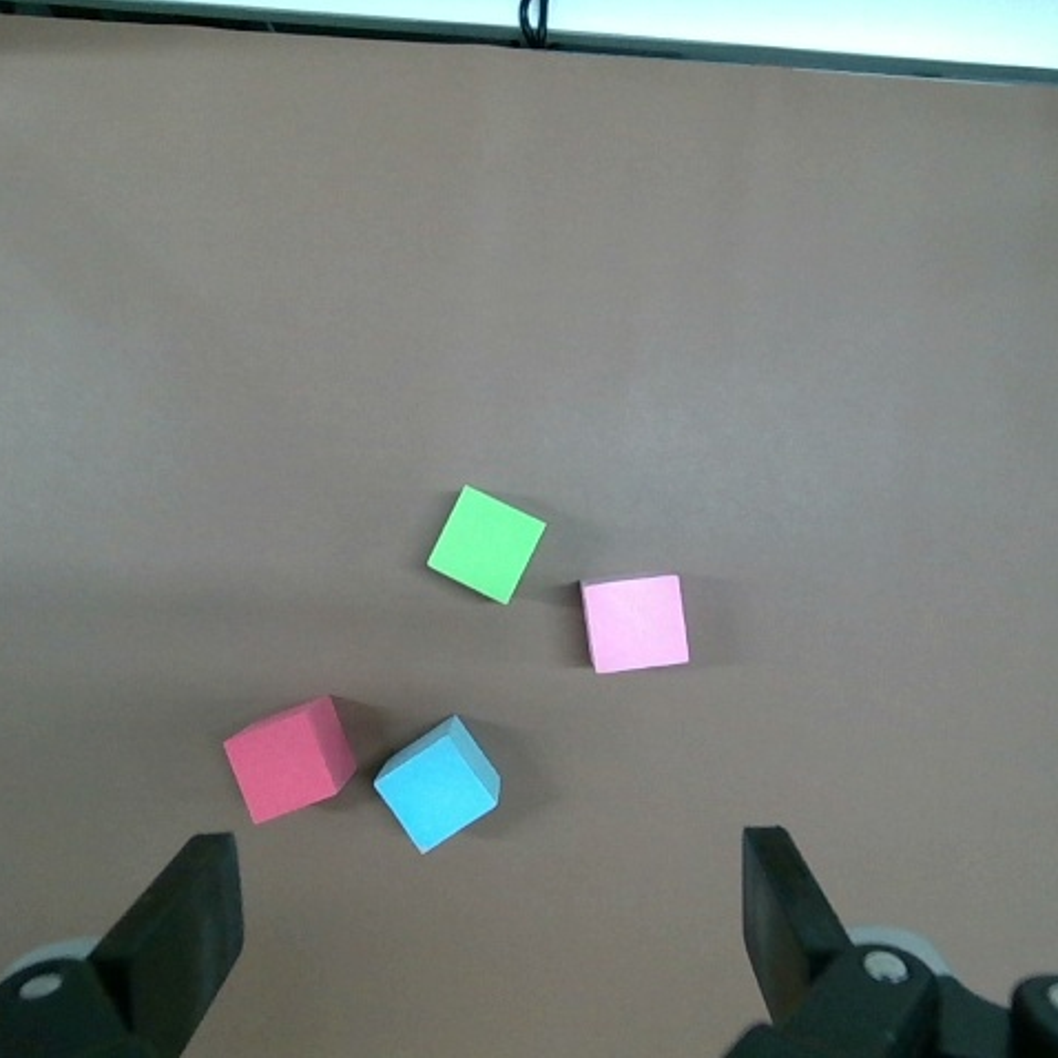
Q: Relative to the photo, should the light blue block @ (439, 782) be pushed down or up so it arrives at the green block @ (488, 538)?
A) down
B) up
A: B) up
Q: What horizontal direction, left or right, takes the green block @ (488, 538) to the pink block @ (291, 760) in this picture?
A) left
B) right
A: A) left
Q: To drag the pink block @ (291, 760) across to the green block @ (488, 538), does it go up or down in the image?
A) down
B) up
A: B) up
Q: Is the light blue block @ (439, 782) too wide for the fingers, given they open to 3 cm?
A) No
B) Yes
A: B) Yes
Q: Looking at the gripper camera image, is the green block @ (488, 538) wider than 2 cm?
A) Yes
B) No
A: A) Yes
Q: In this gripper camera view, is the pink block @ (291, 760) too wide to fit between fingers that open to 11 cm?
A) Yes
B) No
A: B) No
